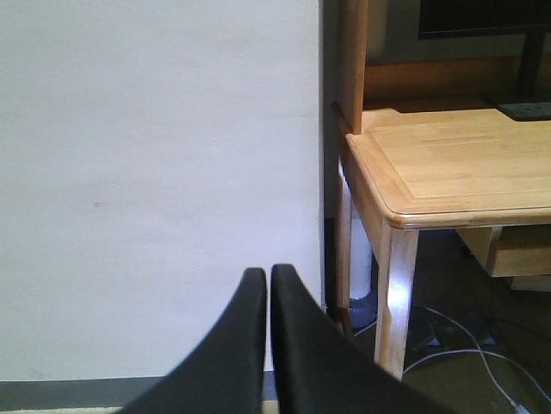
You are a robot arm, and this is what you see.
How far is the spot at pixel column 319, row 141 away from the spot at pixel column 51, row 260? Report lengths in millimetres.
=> approx 626 millimetres
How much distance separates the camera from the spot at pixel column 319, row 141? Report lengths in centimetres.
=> About 79.6 centimetres from the camera.
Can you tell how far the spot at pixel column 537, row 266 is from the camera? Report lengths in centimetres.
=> I'd say 58.3 centimetres.
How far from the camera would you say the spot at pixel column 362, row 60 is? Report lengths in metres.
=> Approximately 0.732 metres.
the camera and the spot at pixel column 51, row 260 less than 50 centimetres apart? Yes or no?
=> no
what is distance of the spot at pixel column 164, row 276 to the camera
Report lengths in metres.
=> Roughly 0.945 metres from the viewpoint.
